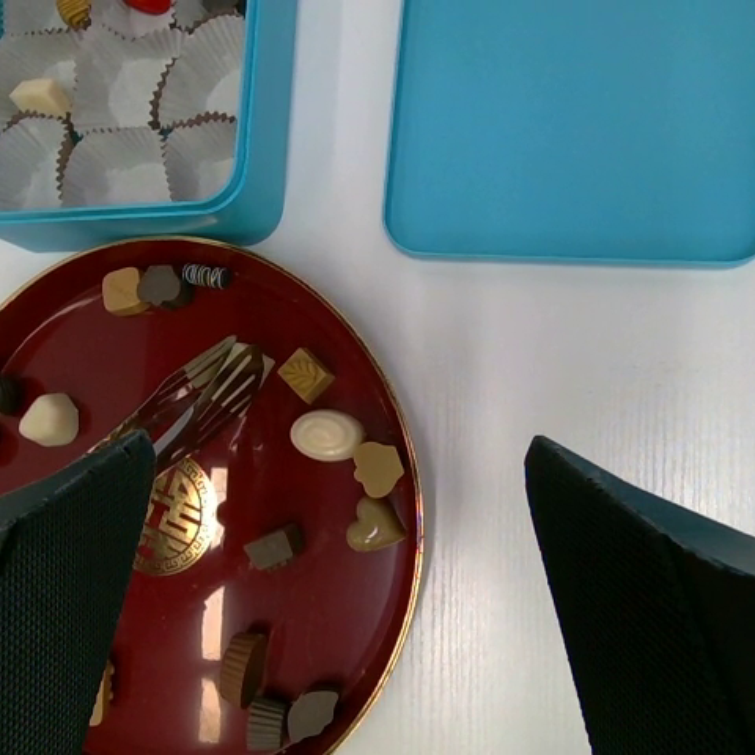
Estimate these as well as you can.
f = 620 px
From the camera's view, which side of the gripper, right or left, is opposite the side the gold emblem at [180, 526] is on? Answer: Right.
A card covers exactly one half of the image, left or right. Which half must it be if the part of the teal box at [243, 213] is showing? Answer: Right.
